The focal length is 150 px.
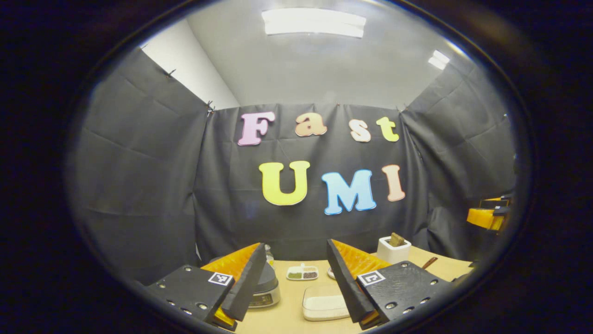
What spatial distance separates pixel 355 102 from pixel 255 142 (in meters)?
2.50

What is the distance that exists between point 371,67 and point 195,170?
117.16 inches

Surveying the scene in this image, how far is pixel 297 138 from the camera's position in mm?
1149

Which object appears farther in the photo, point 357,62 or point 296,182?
point 357,62

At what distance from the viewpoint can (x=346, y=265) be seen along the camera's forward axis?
92mm

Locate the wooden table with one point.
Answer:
(287, 315)

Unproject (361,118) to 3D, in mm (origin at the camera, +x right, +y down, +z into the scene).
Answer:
(586, -522, 1177)

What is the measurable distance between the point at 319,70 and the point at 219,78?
1.89m

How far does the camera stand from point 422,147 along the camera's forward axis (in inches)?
34.31

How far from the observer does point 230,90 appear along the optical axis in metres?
2.52

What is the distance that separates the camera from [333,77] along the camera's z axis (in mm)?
2128

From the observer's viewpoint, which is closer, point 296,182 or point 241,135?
point 296,182

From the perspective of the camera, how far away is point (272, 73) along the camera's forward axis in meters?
2.18

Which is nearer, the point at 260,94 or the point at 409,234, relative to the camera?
the point at 409,234

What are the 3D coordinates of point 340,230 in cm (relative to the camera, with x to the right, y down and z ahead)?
(30.4, 48.1, 90.2)

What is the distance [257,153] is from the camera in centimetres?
111.7

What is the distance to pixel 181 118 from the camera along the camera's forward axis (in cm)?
90.2

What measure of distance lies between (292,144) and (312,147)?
15.9 centimetres
